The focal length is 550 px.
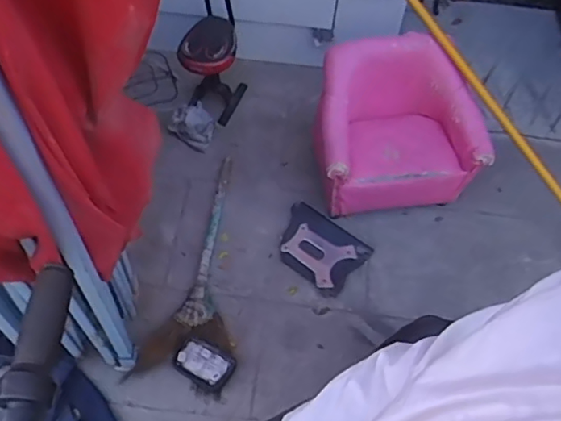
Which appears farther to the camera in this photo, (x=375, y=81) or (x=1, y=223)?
(x=375, y=81)

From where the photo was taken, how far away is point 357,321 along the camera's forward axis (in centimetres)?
161.1

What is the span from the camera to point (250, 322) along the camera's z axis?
1574mm

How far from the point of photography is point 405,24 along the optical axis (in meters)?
2.085

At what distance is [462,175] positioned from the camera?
5.637 feet

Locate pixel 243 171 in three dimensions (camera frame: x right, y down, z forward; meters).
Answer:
(-0.128, -0.133, 1.887)

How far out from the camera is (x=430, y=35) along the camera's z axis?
5.524ft

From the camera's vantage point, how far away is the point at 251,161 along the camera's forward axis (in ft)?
6.286

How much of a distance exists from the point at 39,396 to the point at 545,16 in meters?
2.564

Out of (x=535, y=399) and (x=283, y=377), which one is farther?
(x=283, y=377)

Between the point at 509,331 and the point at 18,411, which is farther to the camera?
the point at 18,411

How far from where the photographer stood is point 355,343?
1573 millimetres

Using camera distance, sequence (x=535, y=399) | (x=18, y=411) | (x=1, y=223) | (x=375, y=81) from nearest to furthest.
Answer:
(x=535, y=399) < (x=18, y=411) < (x=1, y=223) < (x=375, y=81)

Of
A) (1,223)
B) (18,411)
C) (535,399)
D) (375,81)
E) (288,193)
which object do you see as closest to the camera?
(535,399)

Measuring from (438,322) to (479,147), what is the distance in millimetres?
633

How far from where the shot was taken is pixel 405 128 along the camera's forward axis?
173.0 centimetres

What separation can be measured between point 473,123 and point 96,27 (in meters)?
1.305

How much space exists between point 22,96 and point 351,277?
118.4 cm

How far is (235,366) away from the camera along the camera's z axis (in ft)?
4.894

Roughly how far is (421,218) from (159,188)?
86.2 centimetres

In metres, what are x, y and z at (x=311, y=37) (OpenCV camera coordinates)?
(0.116, -0.647, 2.081)

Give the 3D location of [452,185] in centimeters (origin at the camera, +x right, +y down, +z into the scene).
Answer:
(54.1, -7.9, 173.8)

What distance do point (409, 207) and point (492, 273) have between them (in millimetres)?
335
